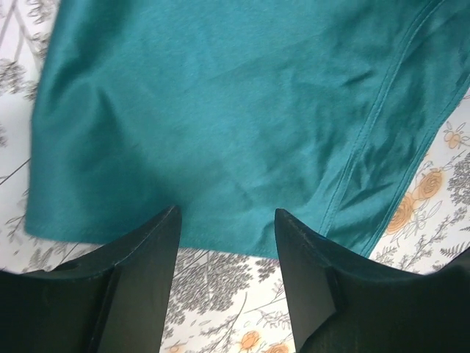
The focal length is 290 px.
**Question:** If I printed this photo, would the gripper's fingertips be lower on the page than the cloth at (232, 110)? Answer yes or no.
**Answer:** yes

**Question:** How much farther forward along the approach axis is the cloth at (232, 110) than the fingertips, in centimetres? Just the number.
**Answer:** 6.5

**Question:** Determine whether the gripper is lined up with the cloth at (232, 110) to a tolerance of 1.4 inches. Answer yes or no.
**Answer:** yes

